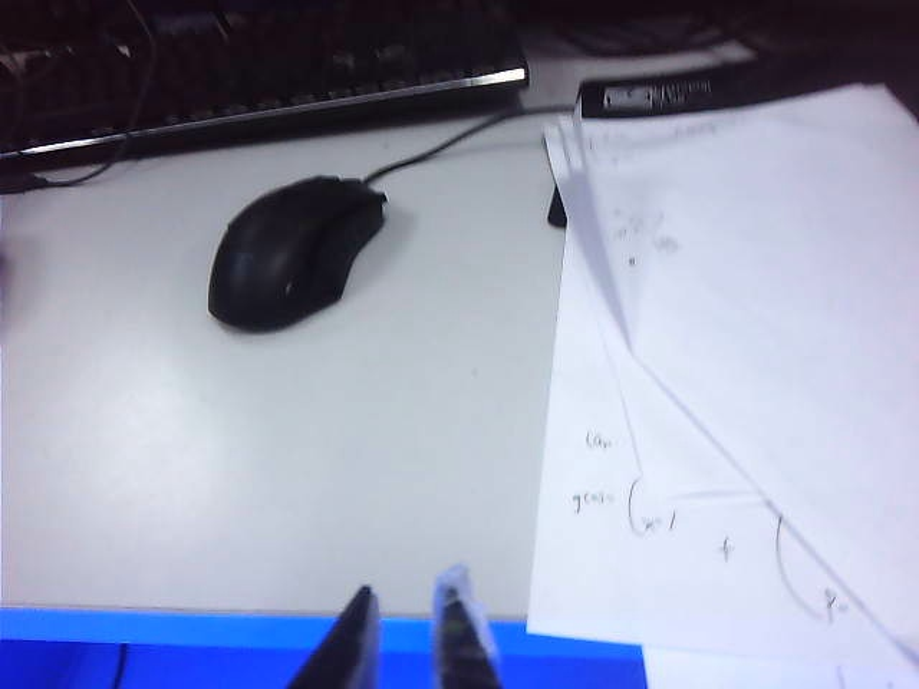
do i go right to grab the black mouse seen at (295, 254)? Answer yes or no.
No.
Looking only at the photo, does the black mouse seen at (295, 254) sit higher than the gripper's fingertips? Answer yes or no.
Yes.
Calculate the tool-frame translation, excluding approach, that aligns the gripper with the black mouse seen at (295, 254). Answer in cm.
Left by 7.8 cm, down by 4.5 cm.
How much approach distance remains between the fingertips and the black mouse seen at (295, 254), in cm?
Approx. 22.4 cm.
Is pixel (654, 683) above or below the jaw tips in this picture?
Below.
